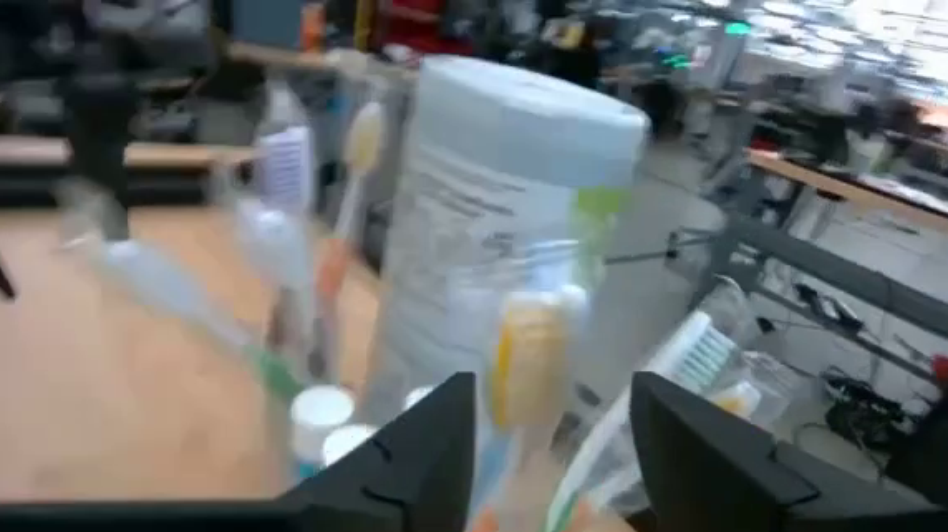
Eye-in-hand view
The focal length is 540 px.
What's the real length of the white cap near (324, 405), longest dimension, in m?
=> 0.027 m
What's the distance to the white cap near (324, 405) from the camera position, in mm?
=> 199 mm
